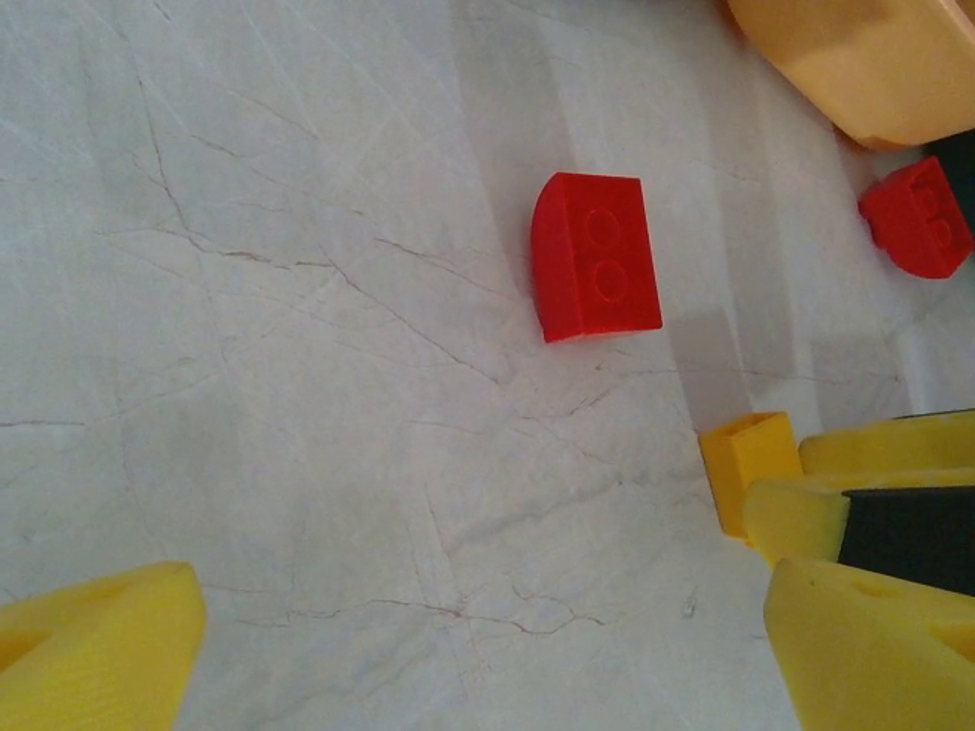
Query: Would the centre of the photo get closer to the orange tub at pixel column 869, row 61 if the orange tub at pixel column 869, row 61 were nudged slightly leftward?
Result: Yes.
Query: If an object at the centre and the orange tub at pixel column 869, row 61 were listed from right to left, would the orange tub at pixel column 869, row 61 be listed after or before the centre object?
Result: Before.
